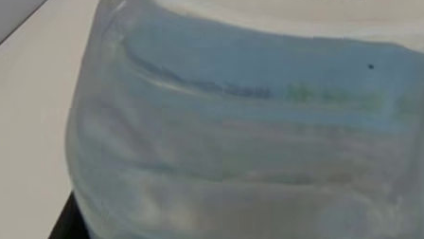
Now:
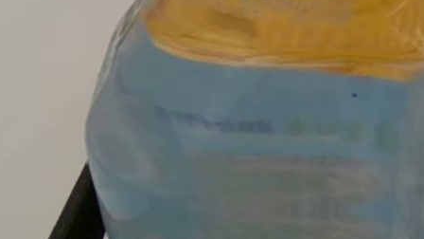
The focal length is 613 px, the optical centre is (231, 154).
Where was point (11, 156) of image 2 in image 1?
out of view
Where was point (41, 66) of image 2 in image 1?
out of view
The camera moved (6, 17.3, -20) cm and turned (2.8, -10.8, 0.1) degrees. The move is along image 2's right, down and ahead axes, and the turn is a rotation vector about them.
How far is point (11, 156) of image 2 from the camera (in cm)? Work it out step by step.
In image 1: out of view, so can't triangulate
Depth ≈ 28.2 cm
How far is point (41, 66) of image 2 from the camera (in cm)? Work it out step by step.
In image 1: out of view, so can't triangulate
Depth ≈ 33.4 cm
